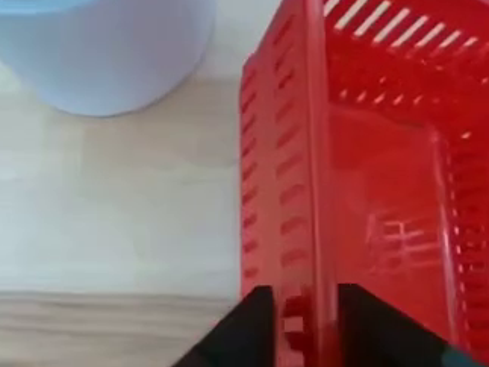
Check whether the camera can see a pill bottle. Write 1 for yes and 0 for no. 0
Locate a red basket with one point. column 453, row 200
